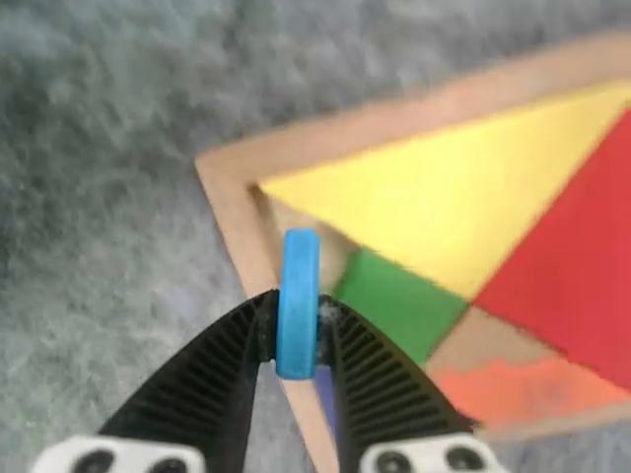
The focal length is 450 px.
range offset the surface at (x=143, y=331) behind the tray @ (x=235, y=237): 2 cm
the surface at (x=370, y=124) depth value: 12 cm
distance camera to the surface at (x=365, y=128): 12 cm
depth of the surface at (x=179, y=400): 9 cm
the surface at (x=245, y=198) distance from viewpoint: 13 cm
